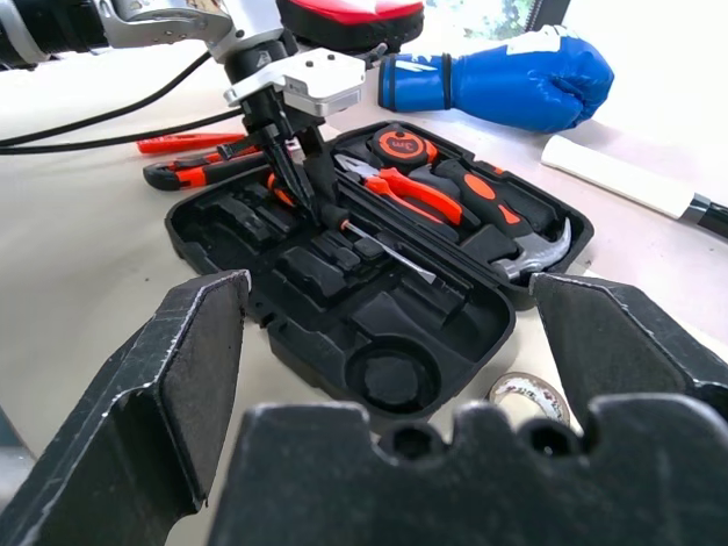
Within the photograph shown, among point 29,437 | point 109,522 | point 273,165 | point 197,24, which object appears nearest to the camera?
point 109,522

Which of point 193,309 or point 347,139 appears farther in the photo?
point 347,139

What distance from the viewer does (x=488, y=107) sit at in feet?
1.706

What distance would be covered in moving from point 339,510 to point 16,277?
35.7cm

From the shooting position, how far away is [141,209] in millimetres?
376

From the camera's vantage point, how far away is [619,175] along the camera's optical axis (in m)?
0.467

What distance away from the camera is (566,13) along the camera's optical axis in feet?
2.400

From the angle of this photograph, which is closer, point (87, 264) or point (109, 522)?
point (109, 522)

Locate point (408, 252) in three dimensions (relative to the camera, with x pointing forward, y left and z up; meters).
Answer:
(0.345, -0.033, 0.015)

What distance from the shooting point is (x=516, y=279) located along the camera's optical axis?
340 millimetres

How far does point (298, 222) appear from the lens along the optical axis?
1.198 ft

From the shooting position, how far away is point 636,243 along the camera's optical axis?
0.421m

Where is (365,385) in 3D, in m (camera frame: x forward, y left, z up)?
(0.266, -0.001, -0.065)

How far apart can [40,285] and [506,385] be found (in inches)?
12.48

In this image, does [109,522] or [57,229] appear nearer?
[109,522]

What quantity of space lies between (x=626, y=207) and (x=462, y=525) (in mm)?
501

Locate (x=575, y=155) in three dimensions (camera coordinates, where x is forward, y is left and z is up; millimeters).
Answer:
(482, -222, 124)

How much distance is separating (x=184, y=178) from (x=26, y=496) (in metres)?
0.372

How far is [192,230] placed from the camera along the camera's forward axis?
342 millimetres

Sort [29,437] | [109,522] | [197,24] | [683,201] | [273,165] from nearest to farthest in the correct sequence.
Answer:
1. [109,522]
2. [29,437]
3. [197,24]
4. [273,165]
5. [683,201]

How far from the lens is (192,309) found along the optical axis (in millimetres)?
70

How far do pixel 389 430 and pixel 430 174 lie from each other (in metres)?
0.392

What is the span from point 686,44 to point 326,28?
51.6 cm
